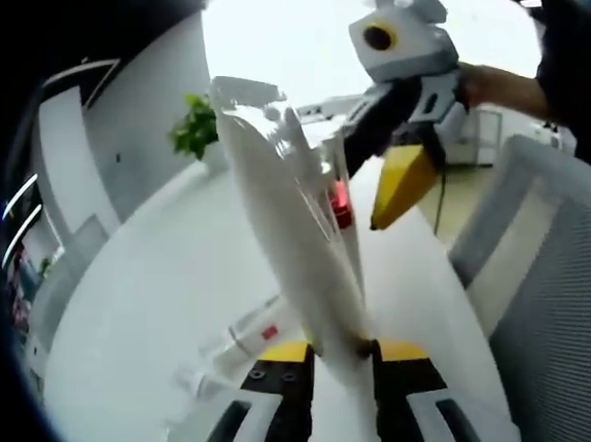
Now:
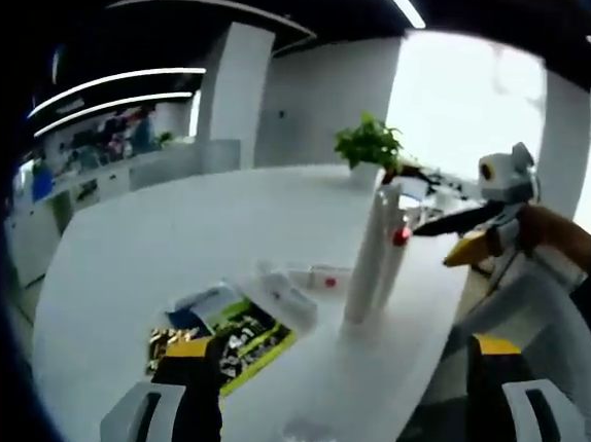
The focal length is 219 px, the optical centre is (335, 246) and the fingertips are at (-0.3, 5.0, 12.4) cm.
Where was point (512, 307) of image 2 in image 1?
[513, 199]
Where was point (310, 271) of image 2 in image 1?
[234, 342]
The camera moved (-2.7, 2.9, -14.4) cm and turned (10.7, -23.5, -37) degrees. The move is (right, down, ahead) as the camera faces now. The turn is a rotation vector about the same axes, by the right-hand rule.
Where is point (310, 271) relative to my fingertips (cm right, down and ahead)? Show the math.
In image 1: (234, 342)
Lens distortion: large, but it has little effect on this depth
Without the rotation = (234, 342) rotated by (-10.7, 23.5, 37) degrees = (276, 324)
Shift in y = 324 − 271 = 53 px
Pixels from centre = 324 − 246 = 78 px
Depth = (focal length × move down − pixels from centre × move ahead) / shift = (219 × 2.9 − 78 × (-14.4)) / 53 = (635.1 − (-1123.2)) / 53 = 1758.3 / 53 = 33.2 cm
Right of the camera = (x − centre x) × depth / focal length = (310 − 335) × 33.2 / 219 = -3.8 cm
Down from the camera = (y − centre y) × depth / focal length = (271 − 246) × 33.2 / 219 = 3.8 cm
Offset = (right, down, depth) − fingertips = (-3.8, 3.8, 33.2) − (-0.3, 5.0, 12.4) = (-3.5, -1.2, 20.8) cm
Between the fingers? no
